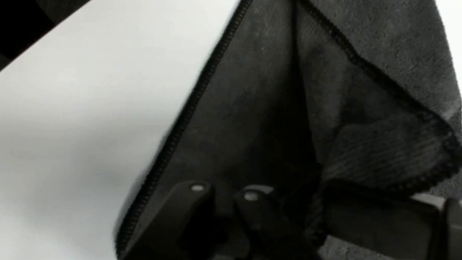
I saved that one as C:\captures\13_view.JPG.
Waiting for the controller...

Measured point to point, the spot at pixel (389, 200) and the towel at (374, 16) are 4.9 inches apart.
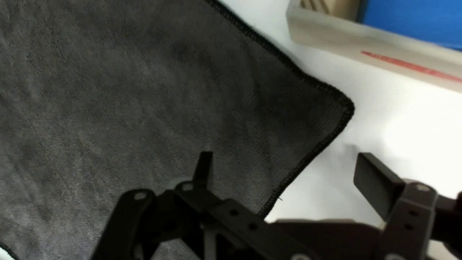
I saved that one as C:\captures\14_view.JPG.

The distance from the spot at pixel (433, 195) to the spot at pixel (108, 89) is 8.7 inches.
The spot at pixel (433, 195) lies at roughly 4.3 inches from the camera.
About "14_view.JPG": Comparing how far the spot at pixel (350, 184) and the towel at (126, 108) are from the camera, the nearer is the spot at pixel (350, 184).
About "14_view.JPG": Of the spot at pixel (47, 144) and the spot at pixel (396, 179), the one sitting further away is the spot at pixel (47, 144).
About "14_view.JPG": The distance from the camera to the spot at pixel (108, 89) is 8.5 inches.
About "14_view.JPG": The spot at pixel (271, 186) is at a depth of 7.6 inches.
